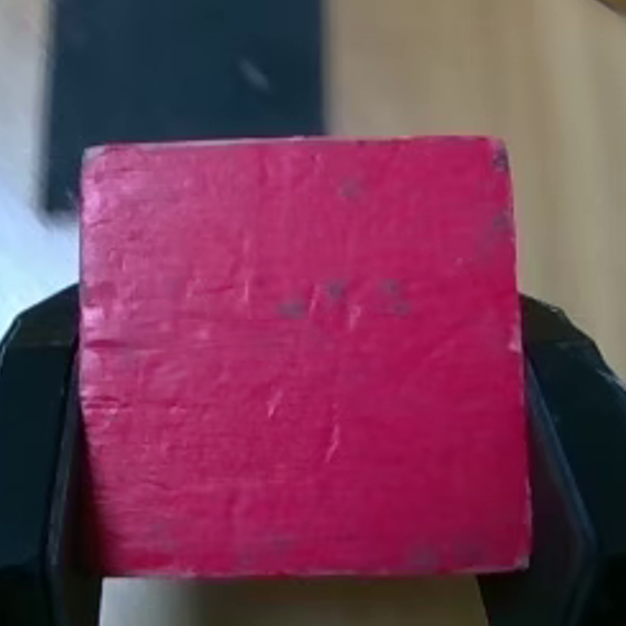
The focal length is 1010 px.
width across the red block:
0.04 meters
